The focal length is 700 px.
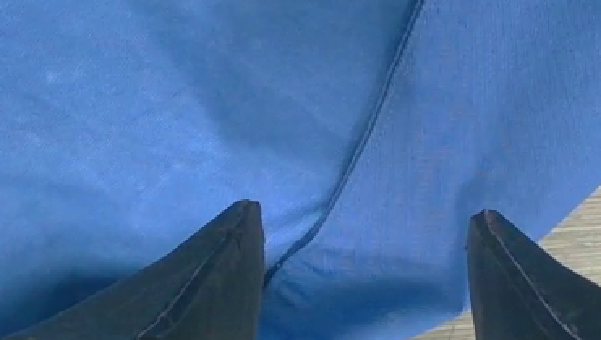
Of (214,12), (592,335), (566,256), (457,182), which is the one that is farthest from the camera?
(566,256)

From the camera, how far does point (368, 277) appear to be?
229 millimetres

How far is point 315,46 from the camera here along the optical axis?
189 mm

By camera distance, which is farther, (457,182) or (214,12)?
(457,182)

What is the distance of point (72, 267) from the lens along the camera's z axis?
224 mm

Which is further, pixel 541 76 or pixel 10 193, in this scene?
pixel 10 193

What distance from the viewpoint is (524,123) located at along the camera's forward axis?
193mm

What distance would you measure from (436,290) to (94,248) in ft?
0.350

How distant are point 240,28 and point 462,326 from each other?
0.470 ft

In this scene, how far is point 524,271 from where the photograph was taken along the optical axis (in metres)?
0.101

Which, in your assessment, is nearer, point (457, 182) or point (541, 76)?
point (541, 76)

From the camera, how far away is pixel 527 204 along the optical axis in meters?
0.202

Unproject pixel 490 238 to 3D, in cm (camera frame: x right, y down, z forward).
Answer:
(3.3, 1.2, 11.8)

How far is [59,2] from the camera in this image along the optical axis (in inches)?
7.09

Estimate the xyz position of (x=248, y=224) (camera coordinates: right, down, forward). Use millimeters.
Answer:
(-9, 10, 136)

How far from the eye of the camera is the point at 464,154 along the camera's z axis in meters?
0.202

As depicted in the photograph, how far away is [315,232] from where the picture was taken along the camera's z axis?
22.1cm

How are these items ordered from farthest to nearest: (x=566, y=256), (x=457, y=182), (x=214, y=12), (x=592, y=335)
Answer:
1. (x=566, y=256)
2. (x=457, y=182)
3. (x=214, y=12)
4. (x=592, y=335)

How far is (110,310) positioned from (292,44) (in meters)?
0.111

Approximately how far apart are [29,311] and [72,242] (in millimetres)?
30

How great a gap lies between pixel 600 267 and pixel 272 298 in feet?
0.387

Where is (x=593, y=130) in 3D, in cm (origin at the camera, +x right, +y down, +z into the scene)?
(8.3, -1.1, 18.9)

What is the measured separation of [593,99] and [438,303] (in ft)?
0.265
